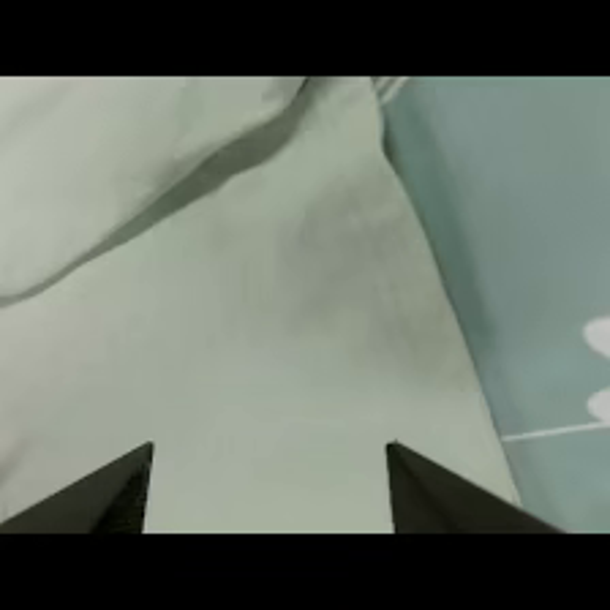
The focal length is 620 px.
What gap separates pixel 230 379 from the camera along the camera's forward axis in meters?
0.264

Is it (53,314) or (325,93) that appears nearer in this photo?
(325,93)

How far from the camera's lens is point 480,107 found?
0.179 meters

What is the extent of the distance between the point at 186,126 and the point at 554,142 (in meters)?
0.132

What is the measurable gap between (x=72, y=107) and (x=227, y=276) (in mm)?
107

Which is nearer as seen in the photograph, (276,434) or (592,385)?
(592,385)

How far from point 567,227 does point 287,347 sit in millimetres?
107

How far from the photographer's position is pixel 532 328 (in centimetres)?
18.7

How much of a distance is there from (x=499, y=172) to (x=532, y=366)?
0.059m

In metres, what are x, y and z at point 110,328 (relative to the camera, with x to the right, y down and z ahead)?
(-0.074, -0.005, 0.300)

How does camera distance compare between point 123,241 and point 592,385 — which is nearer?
point 592,385

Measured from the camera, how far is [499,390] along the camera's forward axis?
0.651 ft

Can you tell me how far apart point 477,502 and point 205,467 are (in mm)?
161

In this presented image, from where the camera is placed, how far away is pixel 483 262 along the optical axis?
190 millimetres

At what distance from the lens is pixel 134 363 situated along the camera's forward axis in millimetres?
297

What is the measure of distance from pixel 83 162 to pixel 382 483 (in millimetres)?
189

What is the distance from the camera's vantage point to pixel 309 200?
0.717 feet

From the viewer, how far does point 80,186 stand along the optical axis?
0.285 m

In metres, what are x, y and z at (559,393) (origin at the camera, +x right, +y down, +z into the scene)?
(0.088, 0.016, 0.188)

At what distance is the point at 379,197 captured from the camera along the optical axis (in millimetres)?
203

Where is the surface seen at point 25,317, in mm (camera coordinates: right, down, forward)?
(-129, -12, 336)
